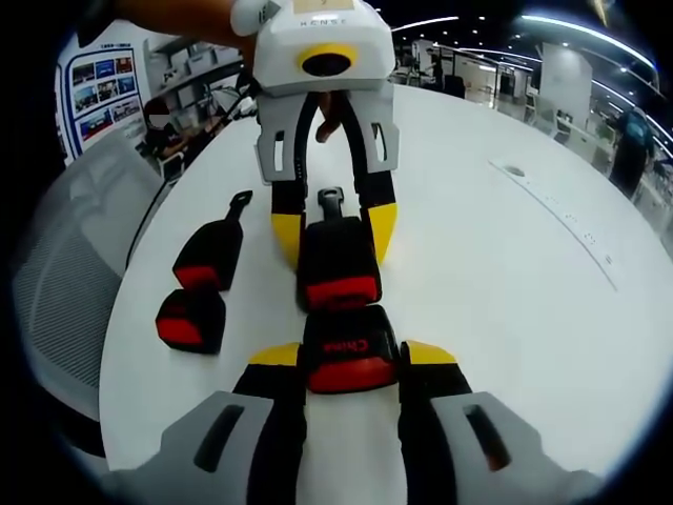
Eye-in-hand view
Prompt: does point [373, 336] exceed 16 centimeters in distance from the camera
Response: No

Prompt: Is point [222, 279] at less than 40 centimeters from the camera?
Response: Yes

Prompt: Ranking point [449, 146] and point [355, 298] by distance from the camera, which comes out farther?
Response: Point [449, 146]

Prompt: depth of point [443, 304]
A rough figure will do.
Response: About 14 centimeters

